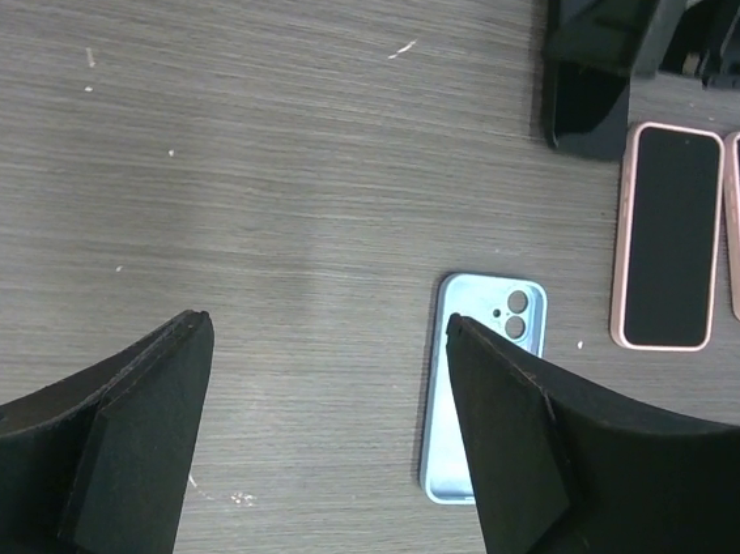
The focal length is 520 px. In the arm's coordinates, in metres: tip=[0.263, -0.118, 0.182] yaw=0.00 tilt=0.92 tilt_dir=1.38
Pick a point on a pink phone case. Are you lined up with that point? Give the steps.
Pink phone case: pixel (630, 161)
Going straight down, the gripper lands at: (261, 301)
Error right in the image ≈ 0.260 m
Error up in the image ≈ 0.097 m
Image right, in the arm's axes = (cos(yaw), sin(yaw)) = (cos(0.00), sin(0.00)) = (1.000, 0.000)
Image up, in the arm's axes = (-sin(yaw), cos(yaw)) = (0.000, 1.000)
Move = error right × image right + error up × image up = 0.260 × (1.000, 0.000) + 0.097 × (0.000, 1.000) = (0.260, 0.097) m
New position = tip + move = (0.263, -0.118) + (0.260, 0.097) = (0.523, -0.021) m
Distance to move = √(0.260² + 0.097²) = 0.278 m
Lined up (within 0.02 m)? 0.278 ≥ 0.02, so no
